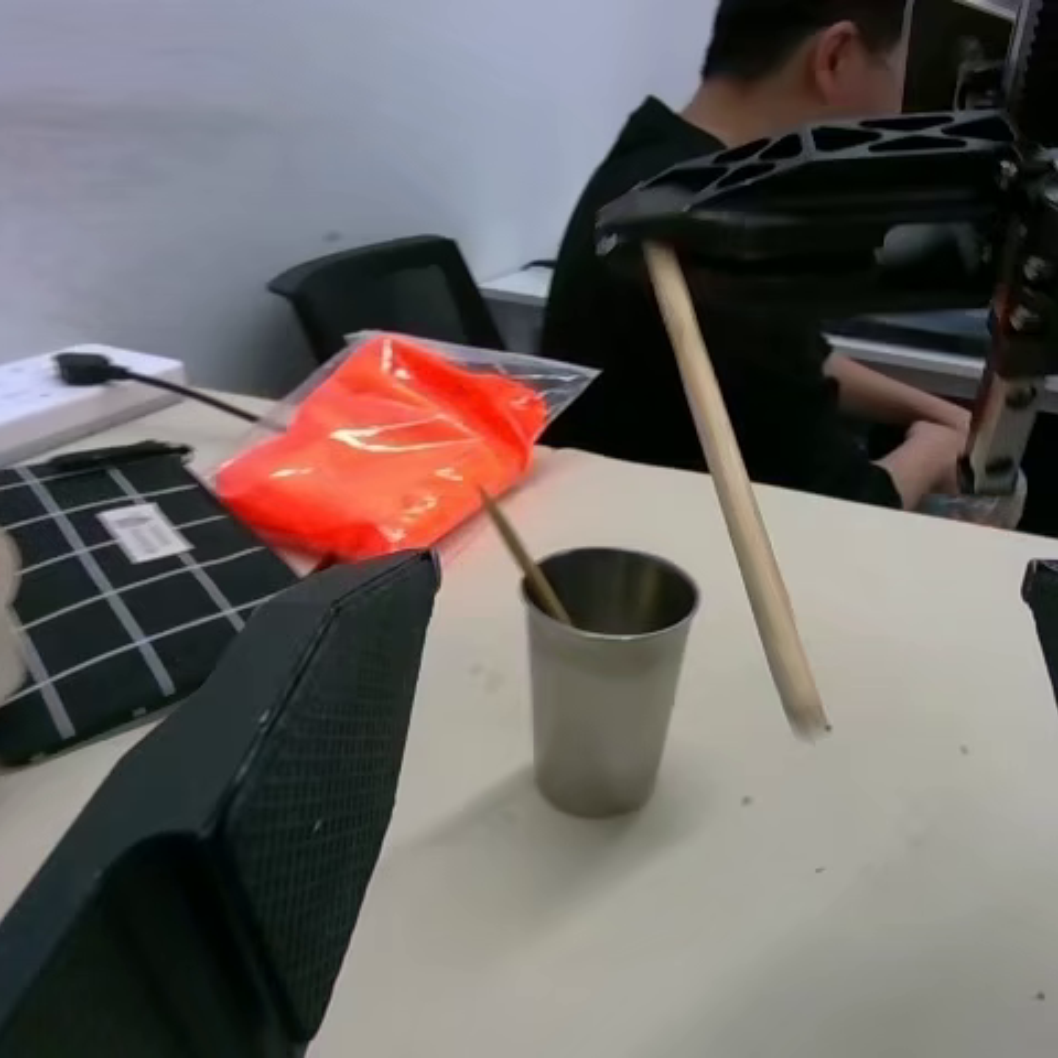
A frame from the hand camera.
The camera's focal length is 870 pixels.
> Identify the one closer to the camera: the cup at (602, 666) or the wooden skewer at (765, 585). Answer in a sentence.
When the cup at (602, 666) and the wooden skewer at (765, 585) are compared by distance to the camera, the closer is the wooden skewer.
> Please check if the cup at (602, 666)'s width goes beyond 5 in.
No
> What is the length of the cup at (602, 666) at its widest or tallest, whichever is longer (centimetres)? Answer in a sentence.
Measured end to end, the cup at (602, 666) is approximately 9.8 cm.
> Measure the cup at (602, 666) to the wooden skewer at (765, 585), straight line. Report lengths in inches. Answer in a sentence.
The estimated distance from the wooden skewer at (765, 585) to the cup at (602, 666) is 6.5 in.
